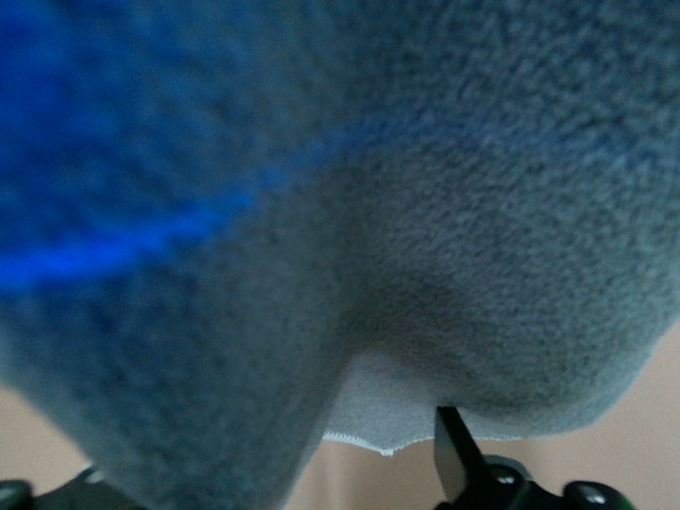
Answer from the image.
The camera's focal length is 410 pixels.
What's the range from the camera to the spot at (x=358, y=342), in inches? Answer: roughly 5.2 inches
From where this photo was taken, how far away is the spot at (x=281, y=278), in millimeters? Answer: roughly 94 millimeters
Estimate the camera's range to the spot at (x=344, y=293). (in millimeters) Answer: roughly 113 millimeters
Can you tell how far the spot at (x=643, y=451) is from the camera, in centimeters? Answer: roughly 30.0 centimeters
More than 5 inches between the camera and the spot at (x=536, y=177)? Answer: nope
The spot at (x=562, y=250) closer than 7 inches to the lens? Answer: yep
